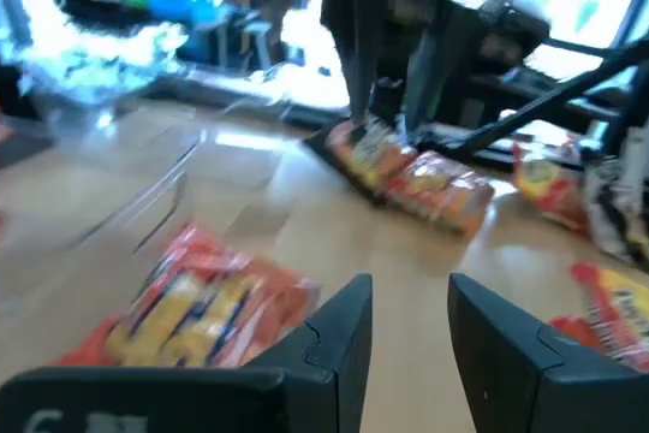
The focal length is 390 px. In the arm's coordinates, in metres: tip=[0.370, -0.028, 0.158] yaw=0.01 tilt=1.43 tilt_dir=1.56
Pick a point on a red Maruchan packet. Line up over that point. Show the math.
Red Maruchan packet: at (215, 310)
Where the gripper would land: below the picture
Error right in the picture ≈ -0.085 m
Error up in the picture ≈ 0.089 m
Picture right, in the arm's axes = (cos(yaw), sin(yaw)) = (cos(0.01), sin(0.01)) = (1.000, 0.010)
Picture up, in the arm's axes = (-sin(yaw), cos(yaw)) = (-0.010, 1.000)
Move = error right * picture right + error up * picture up = -0.085 * (1.000, 0.010) + 0.089 * (-0.010, 1.000) = (-0.086, 0.088) m
Goal = tip + move = (0.370, -0.028) + (-0.086, 0.088) = (0.284, 0.060) m
Length of the move = sqrt((-0.086)^2 + 0.088^2) = 0.123 m
Lined up before the move (within 0.02 m)? 0.123 >= 0.02, so no
